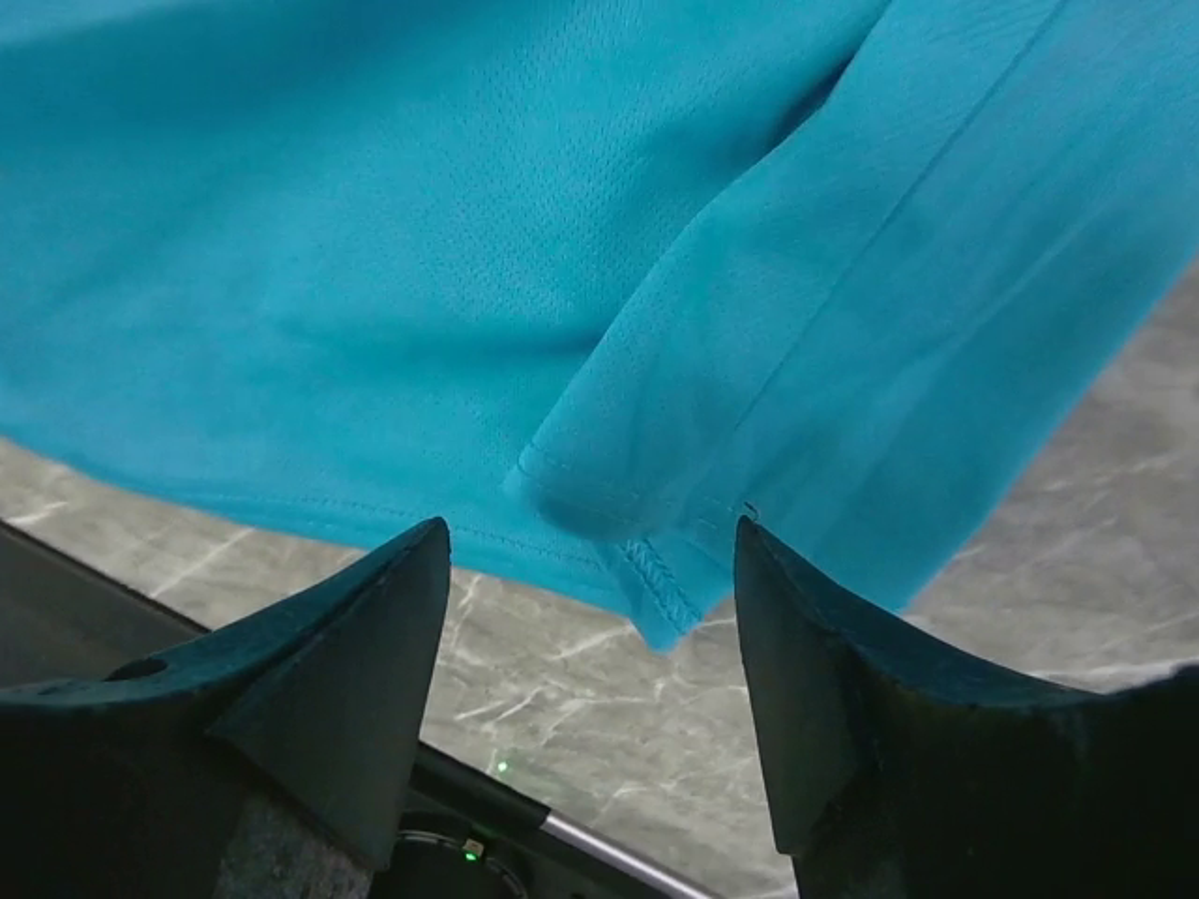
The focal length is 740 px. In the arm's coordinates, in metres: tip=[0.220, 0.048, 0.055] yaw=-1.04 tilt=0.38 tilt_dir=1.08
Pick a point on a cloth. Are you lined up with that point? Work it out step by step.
Cloth: at (589, 281)
Where the gripper would land: (611, 478)
Gap right in the image ≈ -0.007 m
Gap up in the image ≈ 0.041 m
Image right, in the arm's axes = (cos(yaw), sin(yaw)) = (cos(-1.04), sin(-1.04)) = (0.506, -0.862)
Image up, in the arm's axes = (-sin(yaw), cos(yaw)) = (0.862, 0.506)
Move = gap right * image right + gap up * image up = -0.007 * (0.506, -0.862) + 0.041 * (0.862, 0.506) = (0.032, 0.027) m
Goal = tip + move = (0.220, 0.048) + (0.032, 0.027) = (0.252, 0.075) m
Distance to move = sqrt(0.032^2 + 0.027^2) = 0.042 m
Lined up (within 0.02 m)? 0.042 >= 0.02, so no
